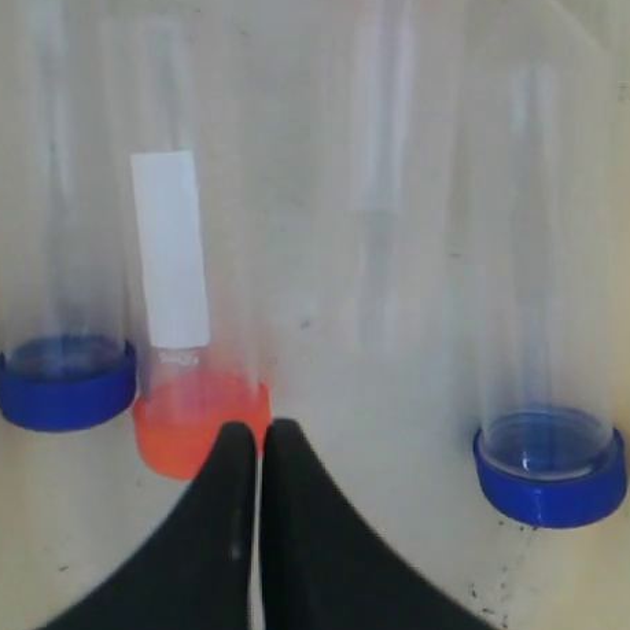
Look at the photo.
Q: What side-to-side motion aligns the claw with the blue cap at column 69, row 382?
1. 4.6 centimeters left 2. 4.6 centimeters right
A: 1.
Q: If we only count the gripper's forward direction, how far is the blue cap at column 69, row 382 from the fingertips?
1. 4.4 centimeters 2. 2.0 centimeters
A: 1.
